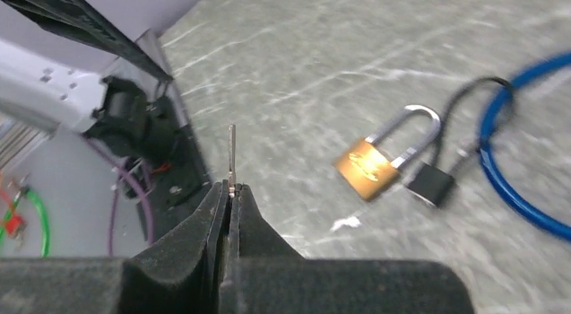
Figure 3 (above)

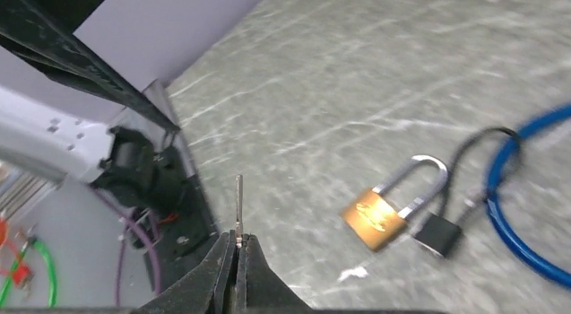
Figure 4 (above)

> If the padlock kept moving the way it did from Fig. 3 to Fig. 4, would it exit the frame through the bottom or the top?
the bottom
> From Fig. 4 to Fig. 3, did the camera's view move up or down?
down
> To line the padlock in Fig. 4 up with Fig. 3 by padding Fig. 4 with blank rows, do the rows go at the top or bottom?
bottom
